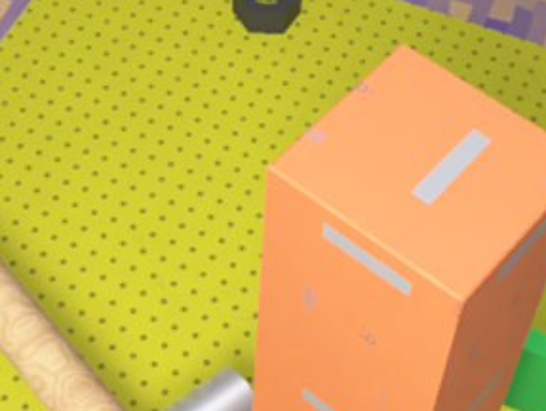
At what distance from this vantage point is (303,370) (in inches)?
18.27

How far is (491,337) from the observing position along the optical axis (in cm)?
43.2

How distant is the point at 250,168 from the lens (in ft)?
2.174

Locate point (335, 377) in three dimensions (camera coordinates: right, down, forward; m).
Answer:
(0.021, 0.056, 0.451)

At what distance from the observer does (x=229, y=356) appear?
23.68 inches

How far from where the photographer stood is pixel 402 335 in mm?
404

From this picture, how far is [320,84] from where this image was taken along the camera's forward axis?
27.41 inches

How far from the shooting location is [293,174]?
0.393 metres

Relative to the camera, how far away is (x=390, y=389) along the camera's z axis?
0.430 metres

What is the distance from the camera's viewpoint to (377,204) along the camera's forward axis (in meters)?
0.388
